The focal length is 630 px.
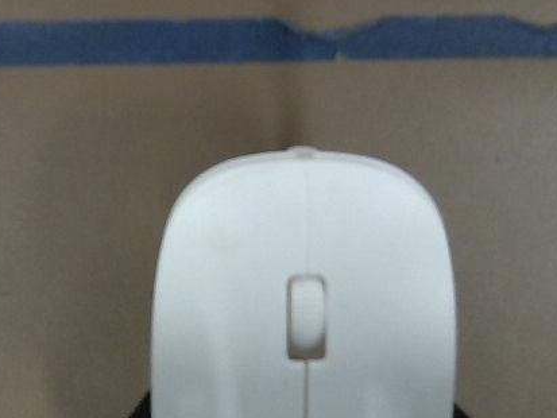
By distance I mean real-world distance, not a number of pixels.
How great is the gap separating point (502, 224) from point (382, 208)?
0.061 metres

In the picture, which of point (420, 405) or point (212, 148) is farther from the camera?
point (212, 148)

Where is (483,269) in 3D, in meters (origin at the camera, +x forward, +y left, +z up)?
(0.170, -0.054, -0.016)

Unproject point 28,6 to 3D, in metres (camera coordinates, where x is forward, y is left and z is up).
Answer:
(0.135, 0.055, 0.045)

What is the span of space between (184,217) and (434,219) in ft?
0.158

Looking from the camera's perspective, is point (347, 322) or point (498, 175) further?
point (498, 175)

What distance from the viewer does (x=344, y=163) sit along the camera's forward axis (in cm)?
11.9

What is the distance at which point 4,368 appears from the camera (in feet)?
0.534

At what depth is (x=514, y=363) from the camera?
18.1 centimetres

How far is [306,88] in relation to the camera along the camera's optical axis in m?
0.149

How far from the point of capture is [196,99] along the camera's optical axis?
14.6 cm

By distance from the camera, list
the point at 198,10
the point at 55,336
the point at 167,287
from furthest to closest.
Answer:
the point at 55,336
the point at 198,10
the point at 167,287

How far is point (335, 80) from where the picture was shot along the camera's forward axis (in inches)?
5.87

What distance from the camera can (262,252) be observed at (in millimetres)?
118

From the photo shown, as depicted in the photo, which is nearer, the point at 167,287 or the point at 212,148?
the point at 167,287

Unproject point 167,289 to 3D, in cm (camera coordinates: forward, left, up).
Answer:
(11.9, 2.1, -1.5)

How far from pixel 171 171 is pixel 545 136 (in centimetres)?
9.4

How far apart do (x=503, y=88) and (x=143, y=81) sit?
0.087 metres

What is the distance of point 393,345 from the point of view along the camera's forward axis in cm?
12.6

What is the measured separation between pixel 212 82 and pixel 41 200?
5.0cm

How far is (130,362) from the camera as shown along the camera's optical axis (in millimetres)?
167

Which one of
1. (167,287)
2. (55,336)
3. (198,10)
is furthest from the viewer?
(55,336)

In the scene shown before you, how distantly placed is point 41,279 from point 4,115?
42 mm
